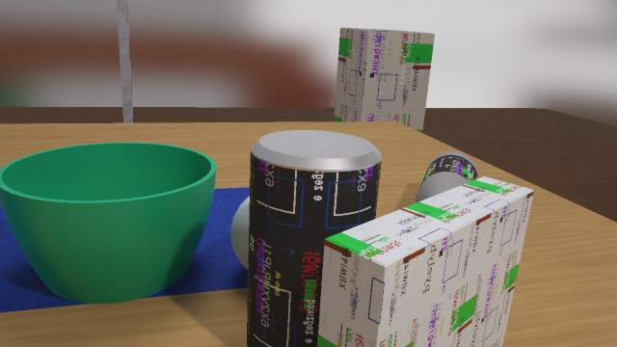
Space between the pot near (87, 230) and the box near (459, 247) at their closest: 0.13 metres
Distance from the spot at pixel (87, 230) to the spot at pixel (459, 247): 0.20 metres
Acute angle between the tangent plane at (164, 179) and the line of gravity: 12 degrees
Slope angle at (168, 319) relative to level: 0 degrees
